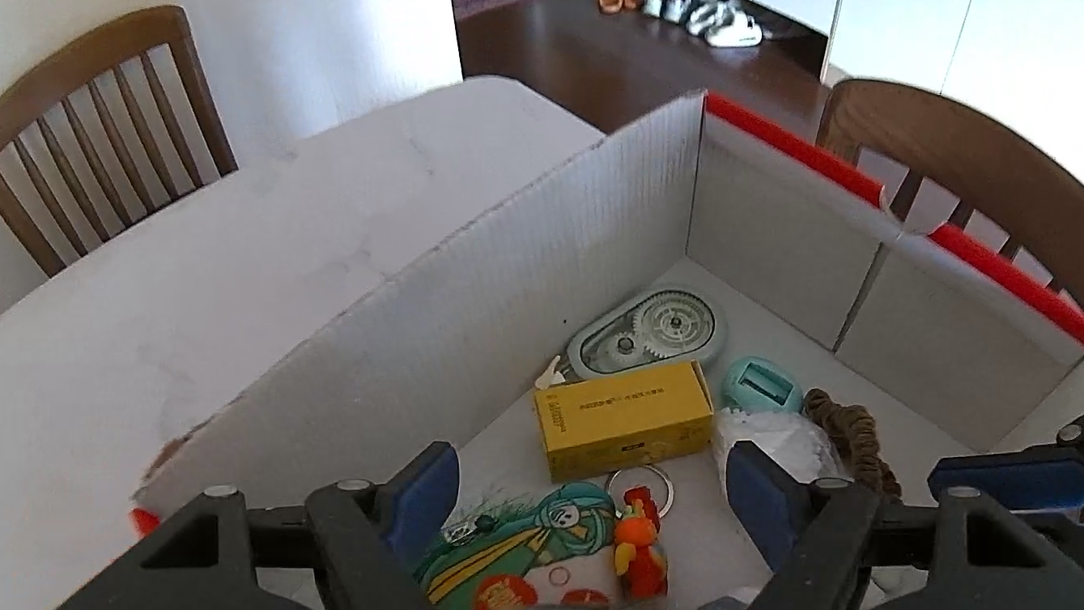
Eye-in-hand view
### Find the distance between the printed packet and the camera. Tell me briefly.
It's about 20.1 cm away.

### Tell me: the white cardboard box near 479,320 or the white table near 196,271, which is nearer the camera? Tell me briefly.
The closer one is the white cardboard box.

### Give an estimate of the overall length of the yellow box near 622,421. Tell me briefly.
That's around 7.0 cm.

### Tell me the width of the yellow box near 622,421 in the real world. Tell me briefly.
That'd be about 4.0 cm.

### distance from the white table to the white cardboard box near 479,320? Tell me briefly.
It's about 24.9 cm.

